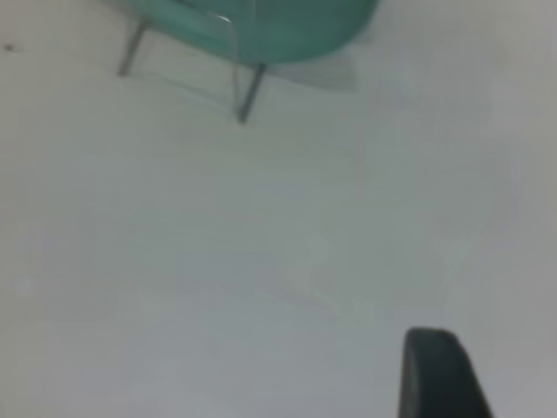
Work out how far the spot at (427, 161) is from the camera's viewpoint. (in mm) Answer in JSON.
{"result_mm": 495}

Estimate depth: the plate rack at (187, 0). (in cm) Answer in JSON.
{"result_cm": 48.8}

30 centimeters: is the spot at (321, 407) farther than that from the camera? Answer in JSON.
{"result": true}

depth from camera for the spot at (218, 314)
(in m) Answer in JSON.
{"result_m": 0.445}

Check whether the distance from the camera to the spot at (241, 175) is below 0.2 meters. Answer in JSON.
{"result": false}

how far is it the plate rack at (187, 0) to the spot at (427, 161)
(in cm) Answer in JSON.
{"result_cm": 18.8}

